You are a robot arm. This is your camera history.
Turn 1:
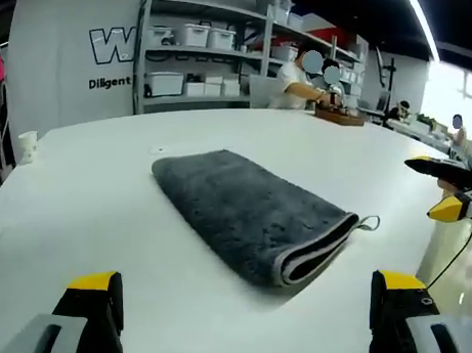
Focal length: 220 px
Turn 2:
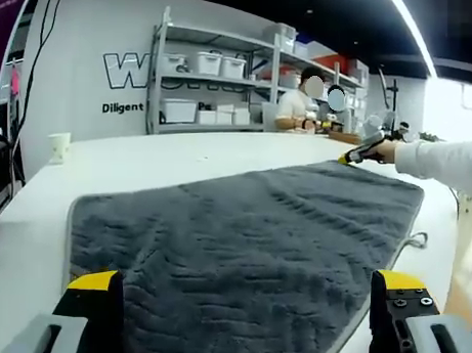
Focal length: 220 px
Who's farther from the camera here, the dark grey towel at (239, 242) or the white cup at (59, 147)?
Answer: Looks like the white cup.
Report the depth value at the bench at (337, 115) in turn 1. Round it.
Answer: The bench at (337, 115) in turn 1 sits about 129 centimeters away.
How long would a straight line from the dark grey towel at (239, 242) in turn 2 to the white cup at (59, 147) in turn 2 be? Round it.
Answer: I'd say 58 centimeters.
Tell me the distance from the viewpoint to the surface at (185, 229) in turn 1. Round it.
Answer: The depth is 29 centimeters.
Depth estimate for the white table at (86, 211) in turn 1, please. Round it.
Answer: I'd say 29 centimeters.
